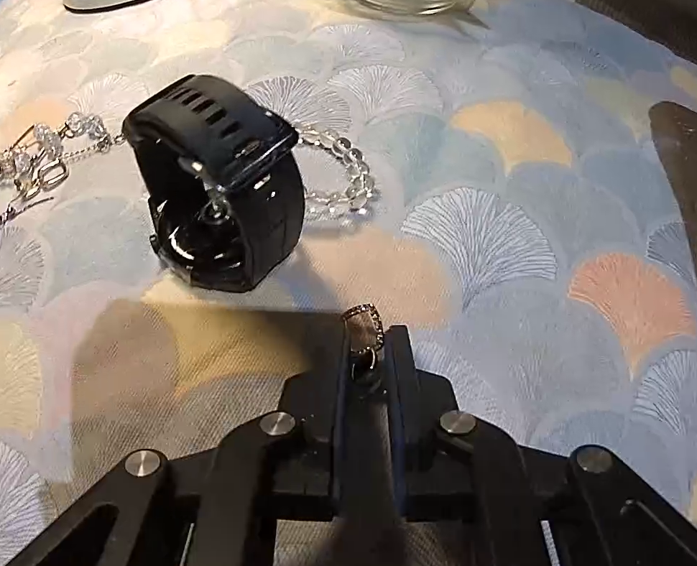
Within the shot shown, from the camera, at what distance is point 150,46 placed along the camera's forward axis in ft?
0.726

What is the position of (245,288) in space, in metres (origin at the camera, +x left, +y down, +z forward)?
(0.033, 0.002, 0.140)

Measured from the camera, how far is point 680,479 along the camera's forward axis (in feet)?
0.350

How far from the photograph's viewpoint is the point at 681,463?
4.30 inches

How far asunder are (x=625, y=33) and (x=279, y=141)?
294 millimetres

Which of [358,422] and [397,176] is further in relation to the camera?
[397,176]

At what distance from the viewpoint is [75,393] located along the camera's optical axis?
122 millimetres

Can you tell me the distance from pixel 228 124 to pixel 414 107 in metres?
0.118

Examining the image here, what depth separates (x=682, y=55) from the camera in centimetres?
23.1

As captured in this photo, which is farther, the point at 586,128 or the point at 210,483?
the point at 586,128

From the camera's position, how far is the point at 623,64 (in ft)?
0.732

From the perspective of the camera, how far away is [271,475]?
74 mm

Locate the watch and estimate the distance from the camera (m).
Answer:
[218,187], 0.097 m

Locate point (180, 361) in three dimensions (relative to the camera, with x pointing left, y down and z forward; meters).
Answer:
(0.052, 0.026, 0.130)

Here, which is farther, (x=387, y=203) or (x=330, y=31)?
(x=330, y=31)

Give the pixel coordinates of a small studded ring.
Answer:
(363, 322)

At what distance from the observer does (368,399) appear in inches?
4.87

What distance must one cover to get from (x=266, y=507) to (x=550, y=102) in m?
0.221

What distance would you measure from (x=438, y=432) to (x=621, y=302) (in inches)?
4.10

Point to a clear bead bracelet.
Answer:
(356,177)
